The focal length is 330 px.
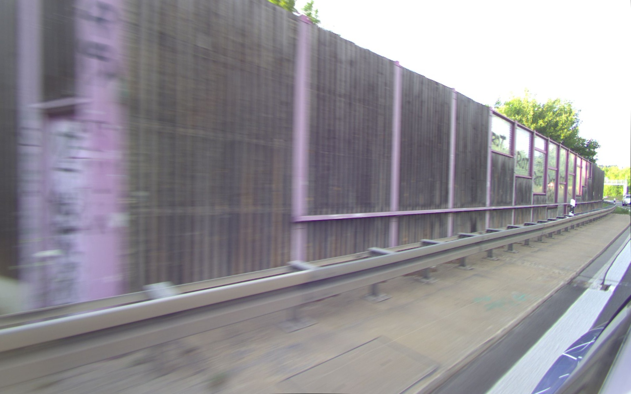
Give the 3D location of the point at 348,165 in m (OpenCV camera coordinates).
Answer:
(0.52, -0.37, 4.52)

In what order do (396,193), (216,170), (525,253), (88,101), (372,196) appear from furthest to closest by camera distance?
(525,253)
(396,193)
(372,196)
(216,170)
(88,101)

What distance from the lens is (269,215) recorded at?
3739 millimetres

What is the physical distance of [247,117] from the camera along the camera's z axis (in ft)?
11.3

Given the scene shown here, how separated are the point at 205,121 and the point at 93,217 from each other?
124 cm

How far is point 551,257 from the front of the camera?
715 cm

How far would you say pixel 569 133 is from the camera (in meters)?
21.9

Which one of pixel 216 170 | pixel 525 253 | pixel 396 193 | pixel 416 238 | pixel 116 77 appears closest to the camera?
pixel 116 77

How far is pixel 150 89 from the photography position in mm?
2773

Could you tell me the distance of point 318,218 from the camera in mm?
4154

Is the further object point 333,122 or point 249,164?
point 333,122

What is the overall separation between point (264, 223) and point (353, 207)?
4.98 ft

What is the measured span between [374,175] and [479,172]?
12.7 feet

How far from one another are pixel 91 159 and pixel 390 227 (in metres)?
4.12

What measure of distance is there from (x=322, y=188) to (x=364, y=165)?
867 mm

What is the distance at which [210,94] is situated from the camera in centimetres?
321

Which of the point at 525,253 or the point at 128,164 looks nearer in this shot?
the point at 128,164

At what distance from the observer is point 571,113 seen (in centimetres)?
2269

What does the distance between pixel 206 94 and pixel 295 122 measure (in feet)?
3.76

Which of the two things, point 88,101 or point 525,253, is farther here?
point 525,253

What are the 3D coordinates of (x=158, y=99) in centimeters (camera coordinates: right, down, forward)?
(-134, -79, 286)

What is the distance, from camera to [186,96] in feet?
9.83

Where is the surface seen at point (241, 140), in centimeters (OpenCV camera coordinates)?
(-73, -53, 341)
